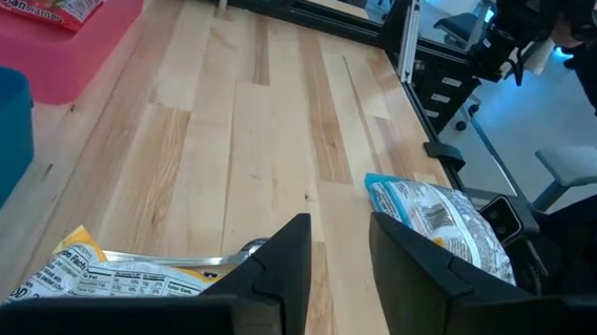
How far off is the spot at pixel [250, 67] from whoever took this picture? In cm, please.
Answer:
46.4
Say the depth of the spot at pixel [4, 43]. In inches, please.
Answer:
10.7
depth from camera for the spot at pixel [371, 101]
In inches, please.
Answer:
19.7
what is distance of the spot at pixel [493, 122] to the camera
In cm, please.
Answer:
245.7
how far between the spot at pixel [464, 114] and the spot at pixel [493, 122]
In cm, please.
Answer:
23.6
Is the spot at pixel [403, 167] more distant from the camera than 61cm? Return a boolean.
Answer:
False
